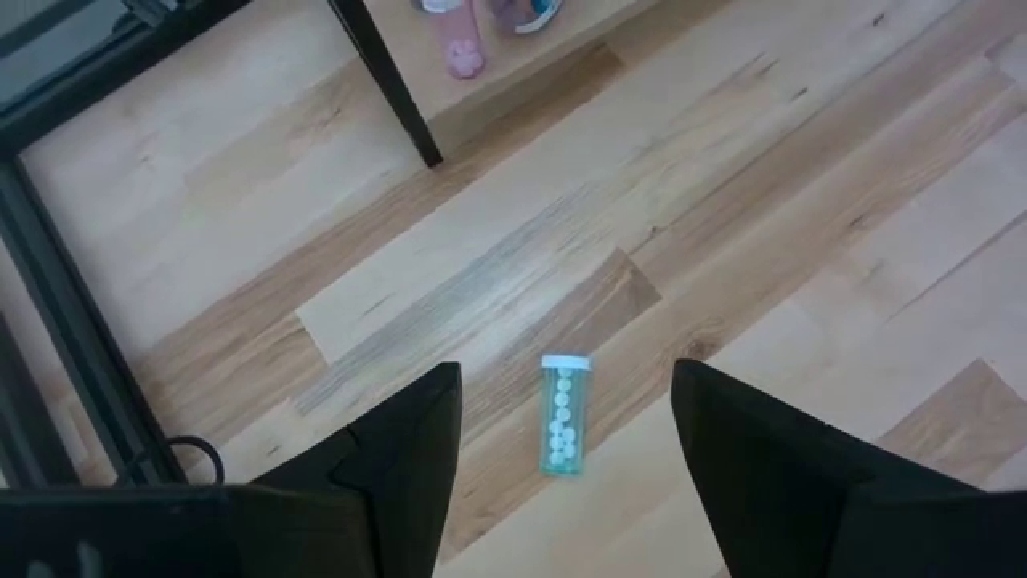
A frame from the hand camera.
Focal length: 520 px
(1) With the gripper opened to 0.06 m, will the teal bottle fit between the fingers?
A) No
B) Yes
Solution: B
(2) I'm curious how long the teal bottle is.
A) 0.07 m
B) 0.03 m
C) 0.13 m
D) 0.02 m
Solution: A
